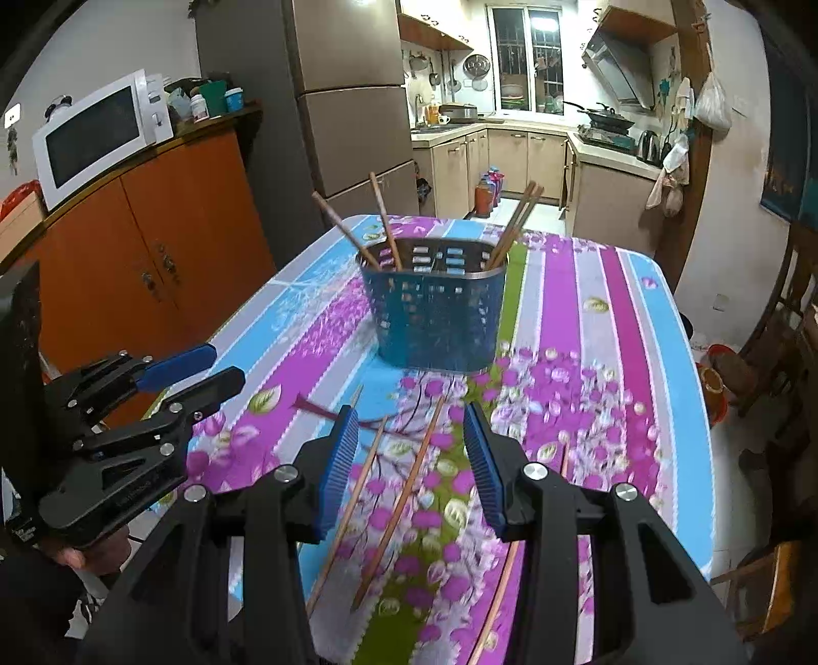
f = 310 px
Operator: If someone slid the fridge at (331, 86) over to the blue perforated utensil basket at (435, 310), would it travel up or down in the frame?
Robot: Down
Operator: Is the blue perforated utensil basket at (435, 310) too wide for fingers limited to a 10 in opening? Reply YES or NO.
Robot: NO
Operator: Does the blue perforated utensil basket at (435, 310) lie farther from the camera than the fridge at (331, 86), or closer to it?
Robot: Closer
